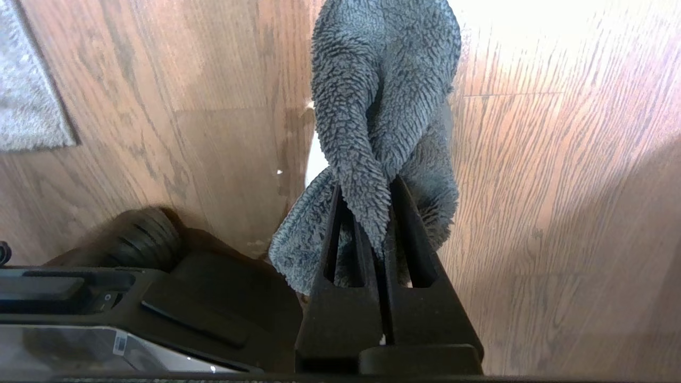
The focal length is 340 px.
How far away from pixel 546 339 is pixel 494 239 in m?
0.296

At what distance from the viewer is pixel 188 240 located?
22.29 inches

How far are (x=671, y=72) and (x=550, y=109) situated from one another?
0.151m

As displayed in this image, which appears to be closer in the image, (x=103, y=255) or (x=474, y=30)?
(x=474, y=30)

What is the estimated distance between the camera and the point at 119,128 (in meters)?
0.477

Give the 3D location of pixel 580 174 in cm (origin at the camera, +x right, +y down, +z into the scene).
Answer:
(35.9, -1.8, 49.9)

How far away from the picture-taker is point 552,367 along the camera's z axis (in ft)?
2.326

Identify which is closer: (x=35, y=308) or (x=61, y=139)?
(x=35, y=308)

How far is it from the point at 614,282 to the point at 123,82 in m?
0.844

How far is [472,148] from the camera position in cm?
47.9

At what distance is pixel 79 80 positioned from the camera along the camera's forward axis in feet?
1.461

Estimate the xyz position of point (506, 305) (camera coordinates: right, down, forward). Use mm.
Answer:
(311, 219, 623)

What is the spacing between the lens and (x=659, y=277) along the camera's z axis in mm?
592

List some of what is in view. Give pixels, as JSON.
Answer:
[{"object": "cloth", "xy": [383, 106]}]

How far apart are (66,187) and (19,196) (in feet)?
0.272

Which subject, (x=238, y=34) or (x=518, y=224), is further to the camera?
(x=518, y=224)

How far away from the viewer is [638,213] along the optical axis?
0.531m

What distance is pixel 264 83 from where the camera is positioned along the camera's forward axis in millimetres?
442
